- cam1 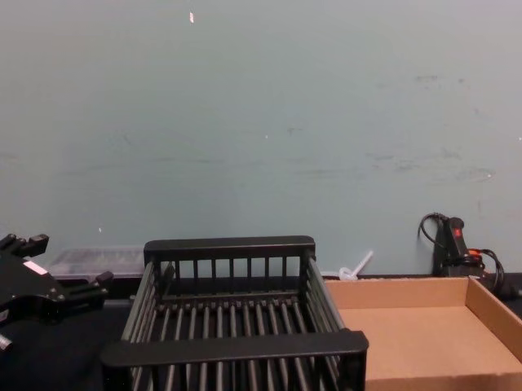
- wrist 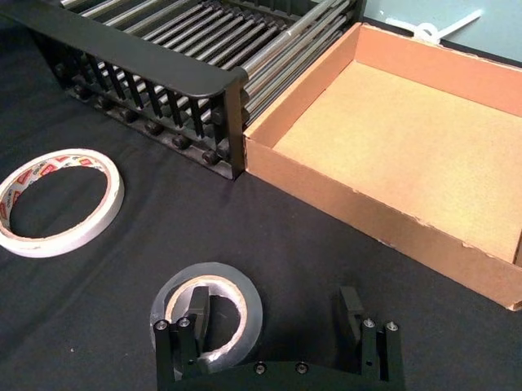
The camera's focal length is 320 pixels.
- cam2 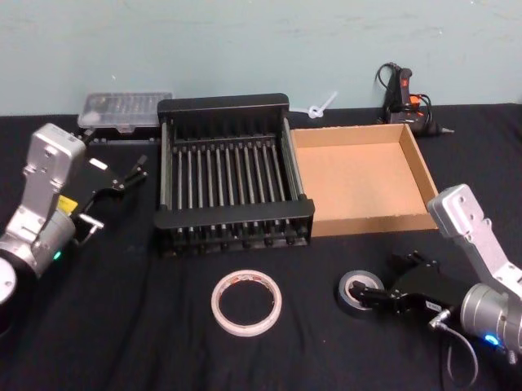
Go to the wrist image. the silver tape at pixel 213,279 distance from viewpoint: 18.6 centimeters.
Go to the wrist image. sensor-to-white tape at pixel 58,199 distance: 24.3 centimeters.
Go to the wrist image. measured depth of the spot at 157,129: 27.1 centimeters.
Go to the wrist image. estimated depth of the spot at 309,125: 29.0 centimeters.
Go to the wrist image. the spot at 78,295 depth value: 19.8 centimeters.
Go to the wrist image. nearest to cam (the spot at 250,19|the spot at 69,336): The spot at 69,336.
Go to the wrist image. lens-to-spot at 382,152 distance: 26.9 centimeters.
